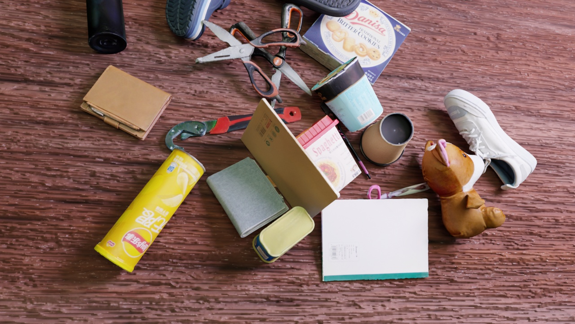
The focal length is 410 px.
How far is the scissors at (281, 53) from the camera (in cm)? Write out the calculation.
Edge pixels: (240, 21), (273, 107)
Actual size parallel to the image plane ≈ 18.9 cm
Size in the image = sqrt((273 - 240)^2 + (107 - 21)^2) = 92 px
Distance = focal length * actual size / size in the image = 410 * 18.9 / 92 = 84.2 cm
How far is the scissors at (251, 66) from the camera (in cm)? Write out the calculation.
Edge pixels: (202, 21), (311, 95)
Actual size parallel to the image plane ≈ 26.1 cm
Size in the image = sqrt((311 - 202)^2 + (95 - 21)^2) = 132 px
Distance = focal length * actual size / size in the image = 410 * 26.1 / 132 = 81.1 cm
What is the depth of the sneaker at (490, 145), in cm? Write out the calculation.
Edge pixels: (447, 94), (525, 180)
Actual size parallel to the image plane ≈ 24.2 cm
Size in the image = sqrt((525 - 447)^2 + (180 - 94)^2) = 116 px
Distance = focal length * actual size / size in the image = 410 * 24.2 / 116 = 85.5 cm
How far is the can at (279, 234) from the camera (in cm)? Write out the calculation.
Edge pixels: (256, 253), (308, 213)
Actual size parallel to the image plane ≈ 11.5 cm
Size in the image = sqrt((308 - 256)^2 + (253 - 213)^2) = 66 px
Distance = focal length * actual size / size in the image = 410 * 11.5 / 66 = 71.4 cm
